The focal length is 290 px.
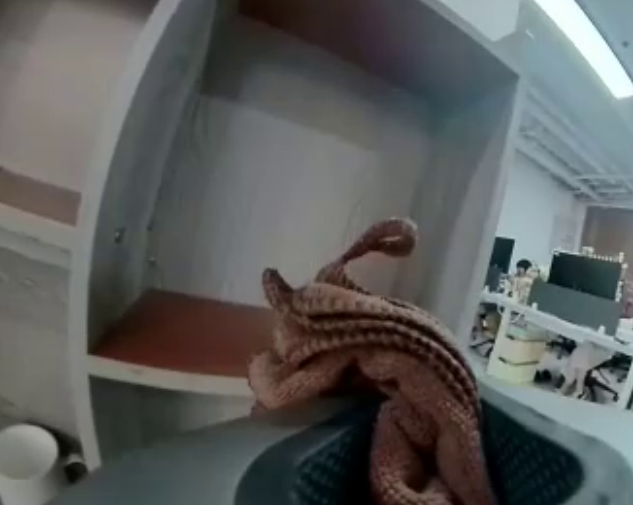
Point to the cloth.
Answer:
[397, 383]

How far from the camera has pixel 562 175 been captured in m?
3.018

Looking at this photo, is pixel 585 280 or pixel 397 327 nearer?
pixel 397 327

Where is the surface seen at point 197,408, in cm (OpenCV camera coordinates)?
(-13.7, 16.5, 31.6)

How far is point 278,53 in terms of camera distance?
0.271 m

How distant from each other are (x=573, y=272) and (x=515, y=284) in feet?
2.069

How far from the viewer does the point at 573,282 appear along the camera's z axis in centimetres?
164.9

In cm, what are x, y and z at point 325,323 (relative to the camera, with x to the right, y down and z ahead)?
(0.2, 2.3, 9.5)

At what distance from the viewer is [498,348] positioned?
2.240 metres

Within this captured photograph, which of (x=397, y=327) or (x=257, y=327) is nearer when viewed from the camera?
(x=397, y=327)

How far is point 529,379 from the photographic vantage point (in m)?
2.131

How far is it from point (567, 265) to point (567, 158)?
2.316m

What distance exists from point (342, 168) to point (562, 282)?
7.823 ft

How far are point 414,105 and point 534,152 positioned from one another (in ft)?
13.211

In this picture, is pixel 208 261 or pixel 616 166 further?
pixel 616 166

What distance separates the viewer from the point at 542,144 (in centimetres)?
296.8

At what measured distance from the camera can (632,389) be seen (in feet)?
3.549

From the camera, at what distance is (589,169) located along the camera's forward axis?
9.052 ft
